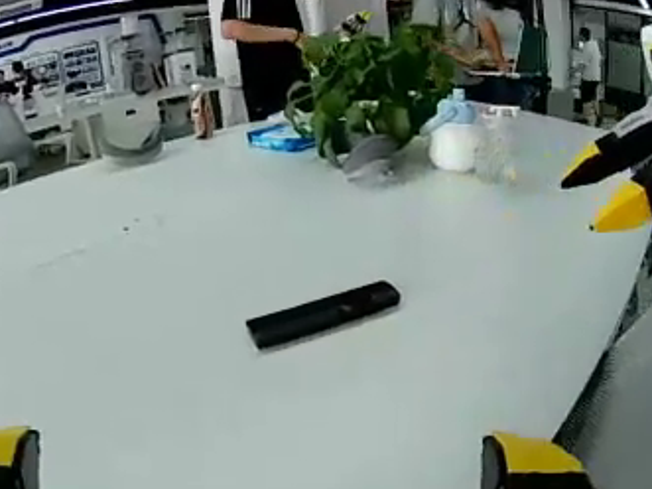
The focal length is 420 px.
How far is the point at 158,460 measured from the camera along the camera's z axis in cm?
24.3

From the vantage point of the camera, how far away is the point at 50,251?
21.02 inches

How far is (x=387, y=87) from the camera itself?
74.6 centimetres

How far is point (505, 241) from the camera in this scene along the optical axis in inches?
20.68

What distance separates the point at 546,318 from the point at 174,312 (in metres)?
0.381

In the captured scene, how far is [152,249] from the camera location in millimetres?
534

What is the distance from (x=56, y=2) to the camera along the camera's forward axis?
3.929m

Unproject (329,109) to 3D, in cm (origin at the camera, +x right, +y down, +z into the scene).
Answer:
(1.2, -26.8, 80.1)

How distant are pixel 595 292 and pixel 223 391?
0.413m

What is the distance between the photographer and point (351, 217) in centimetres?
60.8

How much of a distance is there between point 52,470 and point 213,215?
0.464m

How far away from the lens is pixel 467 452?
0.250m

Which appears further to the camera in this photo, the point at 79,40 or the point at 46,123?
the point at 79,40

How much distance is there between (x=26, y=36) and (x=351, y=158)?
18.474 feet

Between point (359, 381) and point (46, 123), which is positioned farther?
point (46, 123)

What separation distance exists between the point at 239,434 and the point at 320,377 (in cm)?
8.3

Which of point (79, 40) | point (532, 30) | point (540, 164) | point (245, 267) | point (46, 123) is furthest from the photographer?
point (79, 40)

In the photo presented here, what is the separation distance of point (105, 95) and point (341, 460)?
139.19 inches

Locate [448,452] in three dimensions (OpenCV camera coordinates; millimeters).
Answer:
(88, 140, 252)

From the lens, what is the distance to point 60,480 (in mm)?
213

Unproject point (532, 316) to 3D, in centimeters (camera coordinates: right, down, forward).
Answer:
(21.2, 7.1, 38.3)

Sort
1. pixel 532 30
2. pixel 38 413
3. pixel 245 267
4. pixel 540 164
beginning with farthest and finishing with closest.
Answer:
pixel 532 30, pixel 540 164, pixel 245 267, pixel 38 413

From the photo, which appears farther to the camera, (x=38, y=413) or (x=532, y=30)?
(x=532, y=30)
